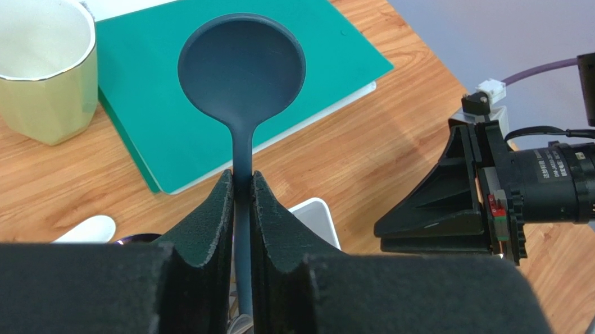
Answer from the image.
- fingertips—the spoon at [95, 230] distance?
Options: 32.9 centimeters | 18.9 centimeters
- 18.9 centimeters
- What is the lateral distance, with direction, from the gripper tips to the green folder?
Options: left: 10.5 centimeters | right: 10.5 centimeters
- left: 10.5 centimeters
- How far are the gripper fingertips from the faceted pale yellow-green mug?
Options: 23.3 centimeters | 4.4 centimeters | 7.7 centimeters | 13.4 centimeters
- 23.3 centimeters
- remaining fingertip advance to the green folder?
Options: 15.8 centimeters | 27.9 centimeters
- 27.9 centimeters
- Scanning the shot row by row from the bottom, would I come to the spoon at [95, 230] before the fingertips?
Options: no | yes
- yes
